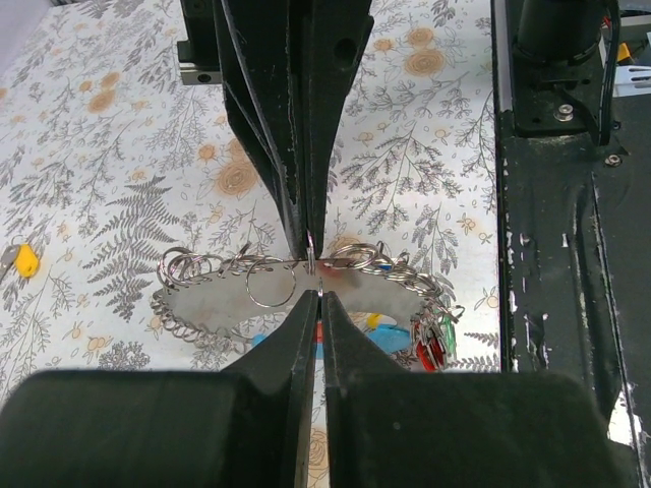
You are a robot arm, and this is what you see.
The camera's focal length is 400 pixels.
Of the spot at pixel (498,157) and the spot at pixel (204,145), the one with the larger depth is the spot at pixel (204,145).
From the lens, the spot at pixel (47,113) is about 52.1cm away.
The range from the camera to the spot at pixel (243,137) is 17.8cm.
Looking through the camera, the spot at pixel (93,118) is about 49.0cm away.
The spot at pixel (256,98) has a depth from the camera of 13.0cm.
